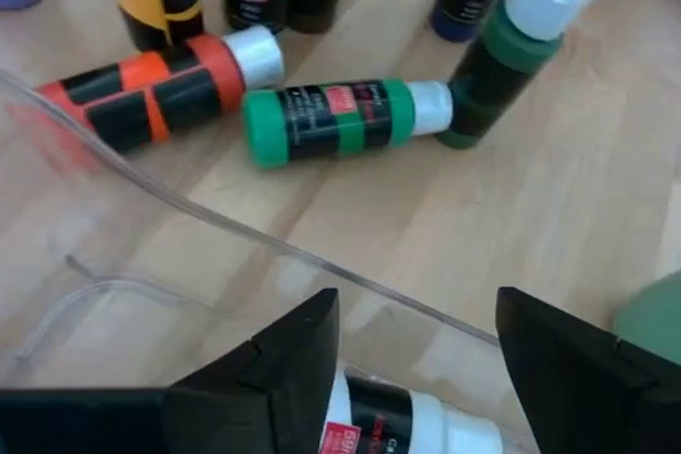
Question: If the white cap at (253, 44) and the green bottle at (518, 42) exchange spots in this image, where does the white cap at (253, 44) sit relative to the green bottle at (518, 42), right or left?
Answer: right

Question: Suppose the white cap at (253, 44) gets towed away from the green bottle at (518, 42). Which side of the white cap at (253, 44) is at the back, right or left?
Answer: right

